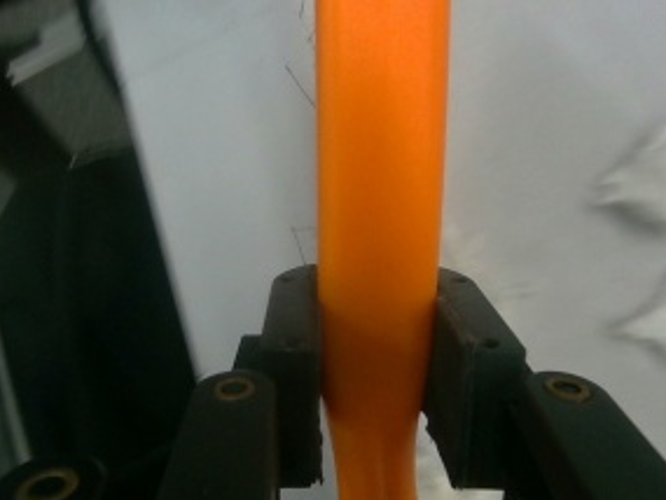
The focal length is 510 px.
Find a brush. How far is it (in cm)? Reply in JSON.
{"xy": [379, 176], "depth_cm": 8.3}
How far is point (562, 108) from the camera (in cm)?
19.2
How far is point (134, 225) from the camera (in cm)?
24.0
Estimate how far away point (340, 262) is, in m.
0.087
